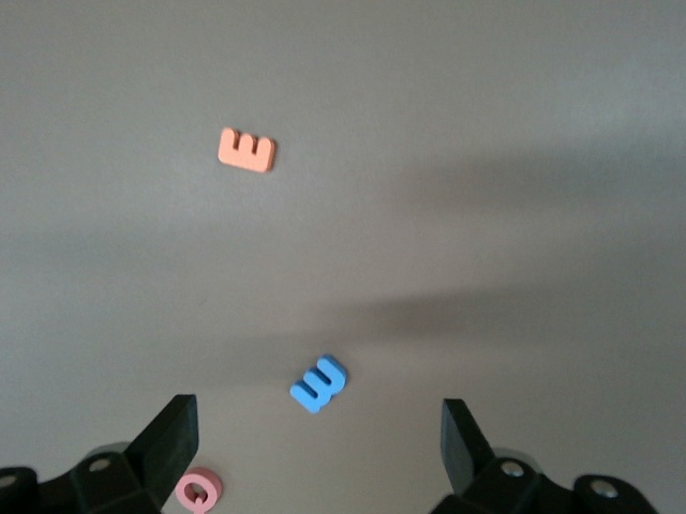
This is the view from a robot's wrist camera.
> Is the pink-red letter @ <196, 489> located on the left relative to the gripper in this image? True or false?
true
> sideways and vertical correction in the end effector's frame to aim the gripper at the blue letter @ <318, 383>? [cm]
left by 0.8 cm, then down by 2.8 cm
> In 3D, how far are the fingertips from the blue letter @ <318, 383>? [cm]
11.2 cm
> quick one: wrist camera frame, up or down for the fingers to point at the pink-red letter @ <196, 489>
down
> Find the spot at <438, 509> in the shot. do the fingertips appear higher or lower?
higher
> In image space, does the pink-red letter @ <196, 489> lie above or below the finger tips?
below
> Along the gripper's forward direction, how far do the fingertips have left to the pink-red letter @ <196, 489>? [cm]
13.8 cm
